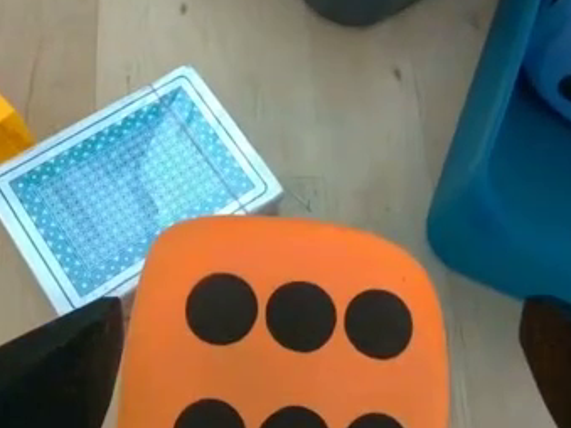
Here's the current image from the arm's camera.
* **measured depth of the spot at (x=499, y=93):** 179mm.
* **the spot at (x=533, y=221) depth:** 236mm.
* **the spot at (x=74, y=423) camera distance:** 84mm.
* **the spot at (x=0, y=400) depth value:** 66mm.
